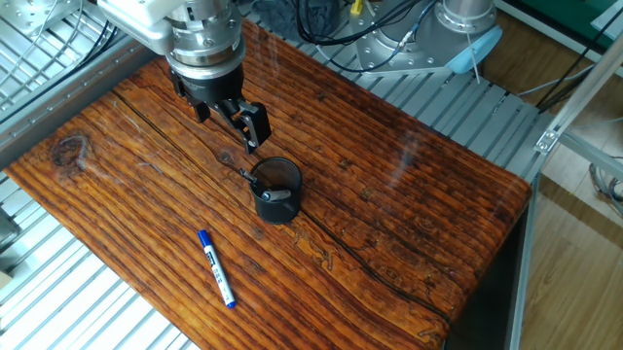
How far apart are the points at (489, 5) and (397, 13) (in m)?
0.201
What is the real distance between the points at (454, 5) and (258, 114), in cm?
46.5
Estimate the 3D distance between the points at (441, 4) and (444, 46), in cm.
7.9
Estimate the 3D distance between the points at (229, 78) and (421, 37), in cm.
53.9
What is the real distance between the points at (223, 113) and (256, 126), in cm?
4.6
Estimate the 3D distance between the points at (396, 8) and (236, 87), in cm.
53.0
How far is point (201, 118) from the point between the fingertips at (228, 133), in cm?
4.6
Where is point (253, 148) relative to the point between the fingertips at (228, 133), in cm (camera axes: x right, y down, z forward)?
4.1, 2.3, -3.6
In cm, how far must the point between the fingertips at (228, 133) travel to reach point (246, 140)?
6.9
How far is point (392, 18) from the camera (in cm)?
94.8
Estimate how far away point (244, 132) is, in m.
0.580
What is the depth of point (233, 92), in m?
0.531
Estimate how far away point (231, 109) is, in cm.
55.2
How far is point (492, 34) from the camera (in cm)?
83.9
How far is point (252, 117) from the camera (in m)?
0.536
